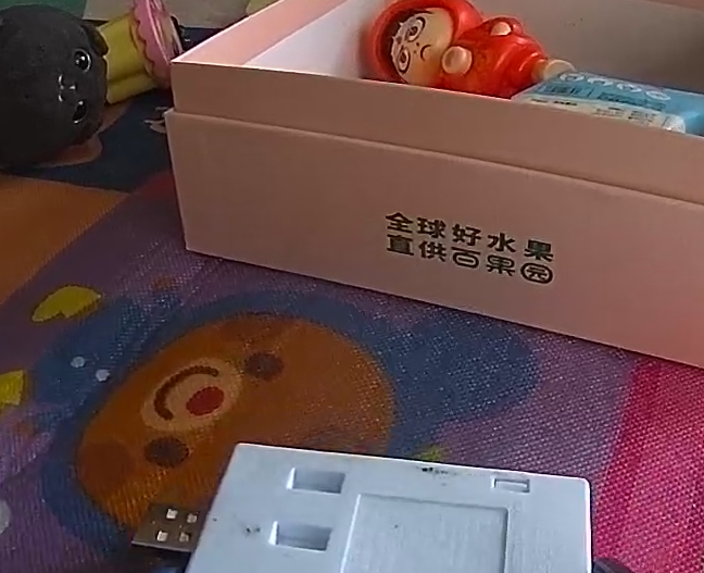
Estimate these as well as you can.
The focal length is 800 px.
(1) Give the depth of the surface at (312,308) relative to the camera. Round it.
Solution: 25 cm.
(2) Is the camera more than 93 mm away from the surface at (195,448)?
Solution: Yep.
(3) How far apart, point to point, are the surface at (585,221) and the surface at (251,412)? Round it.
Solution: 10 cm.
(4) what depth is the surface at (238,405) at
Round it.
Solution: 21 cm.
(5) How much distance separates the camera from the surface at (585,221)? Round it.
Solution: 20 cm.
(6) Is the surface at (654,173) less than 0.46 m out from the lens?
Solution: Yep.
